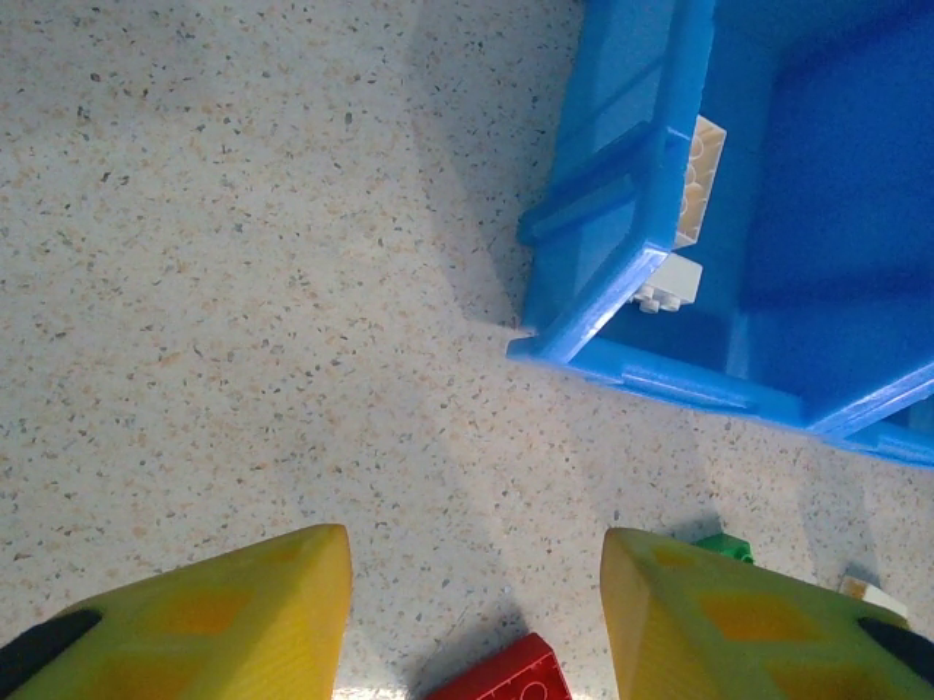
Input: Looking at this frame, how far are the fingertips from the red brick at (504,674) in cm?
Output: about 19.1 centimeters
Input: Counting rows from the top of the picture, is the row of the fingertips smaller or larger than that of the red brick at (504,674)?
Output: smaller
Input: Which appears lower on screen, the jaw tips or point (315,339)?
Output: the jaw tips
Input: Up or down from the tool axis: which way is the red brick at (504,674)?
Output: down
